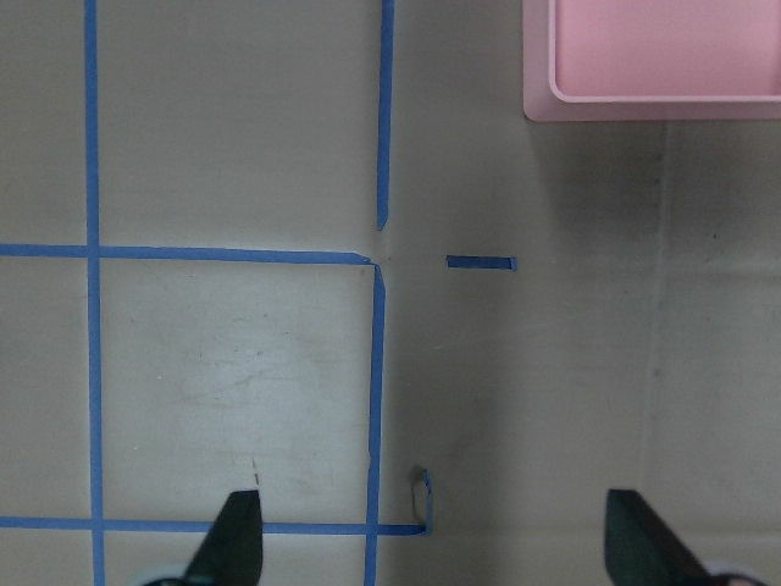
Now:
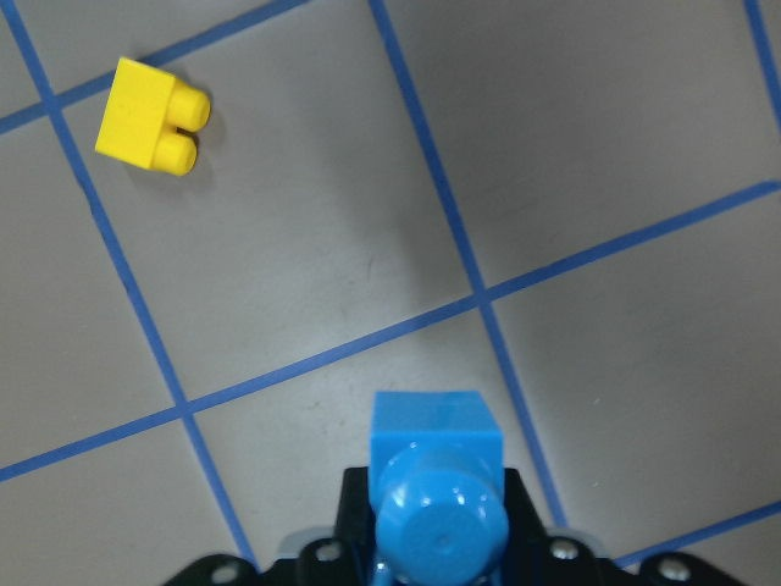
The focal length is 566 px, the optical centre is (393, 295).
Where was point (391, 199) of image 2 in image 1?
[46, 139]
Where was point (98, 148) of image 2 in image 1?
out of view
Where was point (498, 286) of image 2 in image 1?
[110, 248]
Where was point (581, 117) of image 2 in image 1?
[225, 140]
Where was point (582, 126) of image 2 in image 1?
[223, 147]
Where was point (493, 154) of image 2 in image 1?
[144, 139]
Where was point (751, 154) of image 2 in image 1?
[350, 226]
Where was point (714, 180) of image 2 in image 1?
[314, 234]
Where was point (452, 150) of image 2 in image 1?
[111, 121]
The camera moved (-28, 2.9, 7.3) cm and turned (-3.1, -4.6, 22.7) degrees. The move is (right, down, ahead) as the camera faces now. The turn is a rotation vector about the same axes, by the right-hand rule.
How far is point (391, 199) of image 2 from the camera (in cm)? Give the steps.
In image 1: (46, 139)
Lens distortion: small
Corrected for the turn = (46, 139) rotated by (3.1, 4.6, -22.7) degrees = (65, 247)
Shift in x = 65 - 391 = -326 px
Pixels from centre = 65 - 393 = -328 px
Depth = (focal length * move right - pixels from centre * move ahead) / shift = (566 * (-28) - (-328) * 7.3) / (-326) = (-15848 - (-2394.4)) / (-326) = -13453.6 / (-326) = 41.3 cm
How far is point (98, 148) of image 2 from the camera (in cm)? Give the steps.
In image 1: out of view, so can't triangulate
Depth by eye: about 37.5 cm
